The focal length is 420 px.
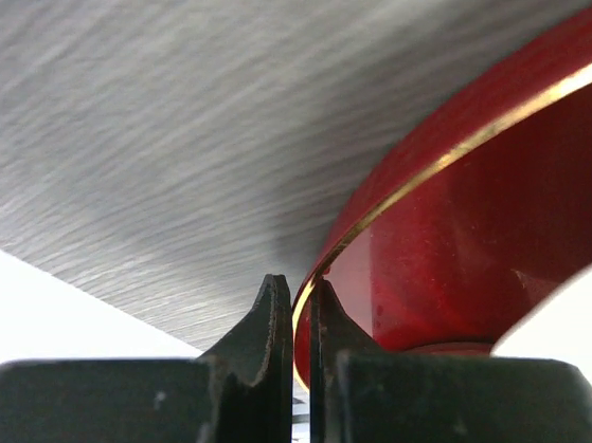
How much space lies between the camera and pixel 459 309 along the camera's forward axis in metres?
0.15

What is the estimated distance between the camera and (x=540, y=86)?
0.218 feet

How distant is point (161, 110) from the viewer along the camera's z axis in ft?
0.34

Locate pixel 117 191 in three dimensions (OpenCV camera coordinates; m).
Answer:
(-0.056, -0.009, 0.131)

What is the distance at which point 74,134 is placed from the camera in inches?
4.47

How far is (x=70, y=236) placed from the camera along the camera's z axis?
0.503 ft

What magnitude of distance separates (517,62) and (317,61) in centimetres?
4.0

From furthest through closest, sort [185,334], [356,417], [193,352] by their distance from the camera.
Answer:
1. [193,352]
2. [185,334]
3. [356,417]

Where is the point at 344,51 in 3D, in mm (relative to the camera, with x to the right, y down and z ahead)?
(10, -36, 87)

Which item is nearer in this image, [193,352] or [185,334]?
[185,334]

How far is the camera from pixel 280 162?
0.376 feet

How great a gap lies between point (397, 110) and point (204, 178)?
0.190 feet

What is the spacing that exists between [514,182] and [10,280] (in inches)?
8.07

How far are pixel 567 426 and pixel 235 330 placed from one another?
7.1 centimetres

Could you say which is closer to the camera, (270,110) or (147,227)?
(270,110)

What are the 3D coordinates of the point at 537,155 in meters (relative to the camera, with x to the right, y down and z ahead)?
(0.060, -0.016, 0.101)

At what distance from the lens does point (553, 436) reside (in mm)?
29

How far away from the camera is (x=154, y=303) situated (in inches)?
7.61

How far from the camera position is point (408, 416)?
0.100 feet

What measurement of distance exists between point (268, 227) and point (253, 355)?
6.6cm

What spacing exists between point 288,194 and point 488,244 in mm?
64

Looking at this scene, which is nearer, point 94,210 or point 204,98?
point 204,98

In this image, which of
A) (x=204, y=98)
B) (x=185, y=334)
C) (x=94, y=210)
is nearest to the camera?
(x=204, y=98)
